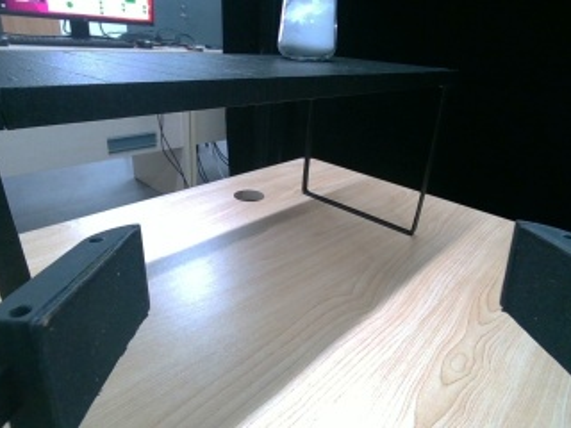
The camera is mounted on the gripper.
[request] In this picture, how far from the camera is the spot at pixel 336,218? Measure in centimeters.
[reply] 60cm
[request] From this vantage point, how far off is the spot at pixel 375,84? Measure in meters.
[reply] 0.36m
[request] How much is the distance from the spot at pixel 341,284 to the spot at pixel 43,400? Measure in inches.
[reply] 16in
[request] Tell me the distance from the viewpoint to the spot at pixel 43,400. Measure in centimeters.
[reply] 6cm
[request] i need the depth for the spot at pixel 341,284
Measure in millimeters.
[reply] 441mm
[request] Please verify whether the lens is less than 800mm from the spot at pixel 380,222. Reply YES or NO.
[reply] YES
